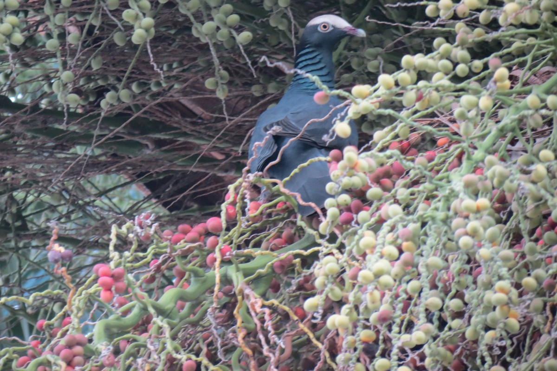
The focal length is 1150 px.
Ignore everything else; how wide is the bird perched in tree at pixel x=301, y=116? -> Roughly 13cm.
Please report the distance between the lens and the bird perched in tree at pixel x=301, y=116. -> It's about 160cm away.
